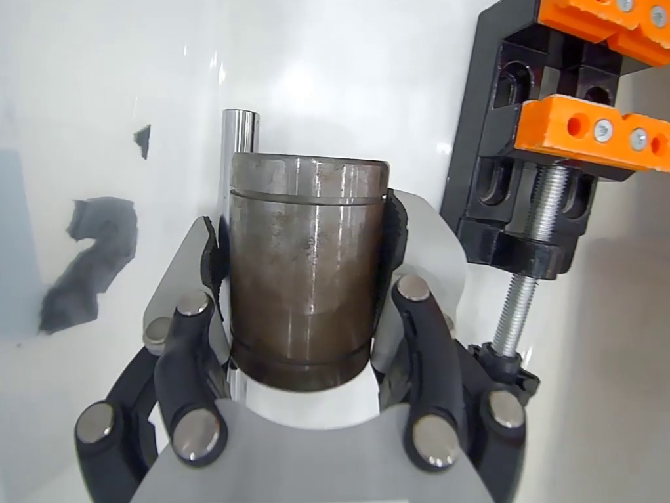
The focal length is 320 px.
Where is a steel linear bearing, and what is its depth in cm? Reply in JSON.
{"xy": [302, 267], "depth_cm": 9.0}
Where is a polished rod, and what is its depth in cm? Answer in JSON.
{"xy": [240, 143], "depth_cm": 12.2}
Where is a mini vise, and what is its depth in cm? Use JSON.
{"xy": [565, 149], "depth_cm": 9.4}
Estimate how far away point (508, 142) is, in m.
0.111
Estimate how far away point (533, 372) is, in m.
0.162
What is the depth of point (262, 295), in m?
0.094
